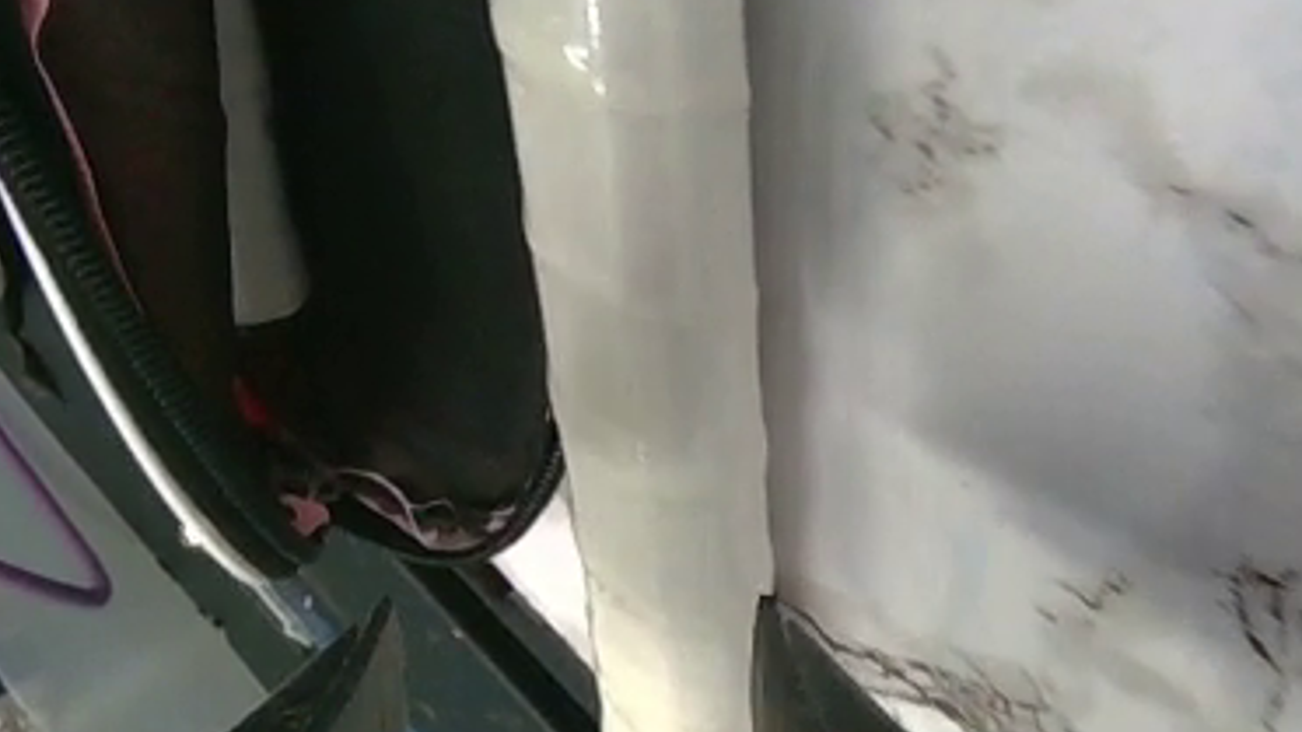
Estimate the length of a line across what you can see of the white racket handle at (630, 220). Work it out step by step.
Physical span ≈ 2.5 cm
Opposite edges: (527, 231), (750, 209)
Span in pixels = √((750 - 527)² + (231 - 209)²) = 224 px
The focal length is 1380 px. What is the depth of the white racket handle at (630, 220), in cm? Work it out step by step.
Distance = focal length · physical span / span in pixels = 1380 · 2.5 / 224 = 15.4 cm
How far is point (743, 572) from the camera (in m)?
0.18
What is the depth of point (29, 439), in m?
0.47
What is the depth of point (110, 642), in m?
0.54
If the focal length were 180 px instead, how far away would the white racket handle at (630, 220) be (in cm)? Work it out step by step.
Distance = focal length · physical span / span in pixels = 180 · 2.5 / 224 = 2.0 cm
